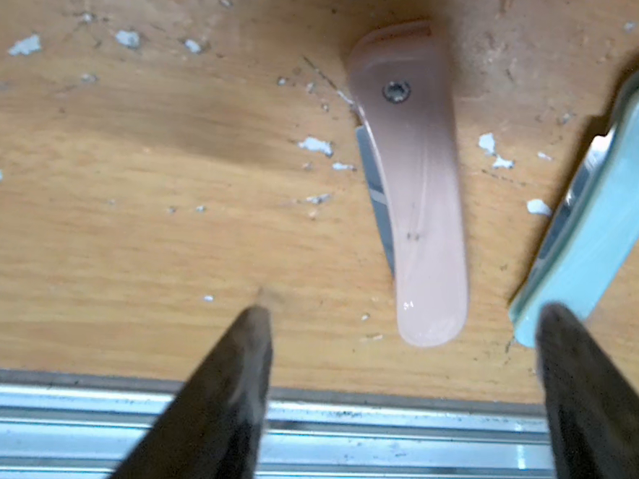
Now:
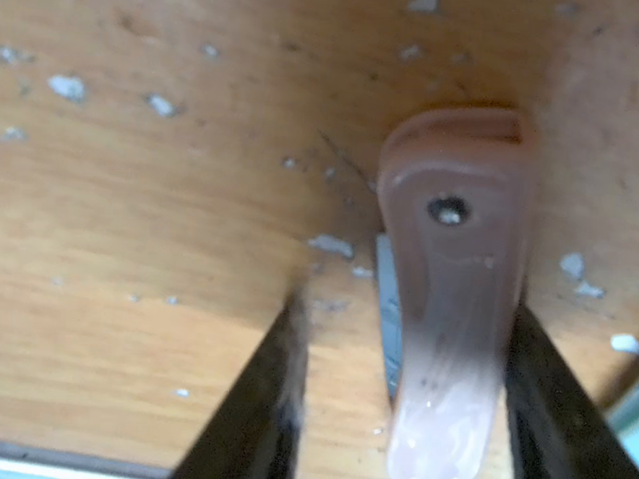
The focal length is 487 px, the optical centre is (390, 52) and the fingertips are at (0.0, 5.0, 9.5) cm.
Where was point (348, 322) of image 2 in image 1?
[333, 213]
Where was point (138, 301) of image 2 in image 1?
[174, 212]
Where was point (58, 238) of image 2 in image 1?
[115, 162]
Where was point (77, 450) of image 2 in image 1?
[119, 374]
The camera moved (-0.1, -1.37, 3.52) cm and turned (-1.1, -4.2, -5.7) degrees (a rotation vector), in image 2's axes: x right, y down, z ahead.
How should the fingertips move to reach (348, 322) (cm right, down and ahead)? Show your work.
Same point in image 1: (333, 213)
Lens distortion: small
Corrected for the turn = (333, 213) rotated by (1.1, 4.2, 5.7) degrees = (354, 197)
Shift in y = 197 − 322 = -125 px
Pixels from centre = 197 − 52 = 145 px
Depth = (focal length × move down − pixels from centre × move ahead) / shift = (487 × (-1.37) − 145 × 3.52) / (-125) = (-667.19 − 510.4) / (-125) = -1177.59 / (-125) = 9.4 cm
Right of the camera ≈ -0.8 cm
Down from the camera ≈ 4.9 cm
Offset = (right, down, depth) − fingertips = (-0.8, 4.9, 9.4) − (0.0, 5.0, 9.5) = (-0.8, -0.1, -0.1) cm
Is that point where the fingertips would close? yes
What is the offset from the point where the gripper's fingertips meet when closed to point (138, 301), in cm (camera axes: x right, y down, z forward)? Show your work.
Same point in image 1: (174, 212)
Lens distortion: small
Corrected for the turn = (174, 212) rotated by (1.1, 4.2, 5.7) degrees = (203, 177)
Shift in y = 177 − 301 = -124 px
Pixels from centre = 177 − 52 = 125 px
Depth = (focal length × move down − pixels from centre × move ahead) / shift = (487 × (-1.37) − 125 × 3.52) / (-124) = (-667.19 − 440) / (-124) = -1107.19 / (-124) = 8.9 cm
Right of the camera ≈ -4.7 cm
Down from the camera ≈ 4.3 cm
Offset = (right, down, depth) − fingertips = (-4.7, 4.3, 8.9) − (0.0, 5.0, 9.5) = (-4.7, -0.7, -0.6) cm
Is that point where the fingertips would close? maybe
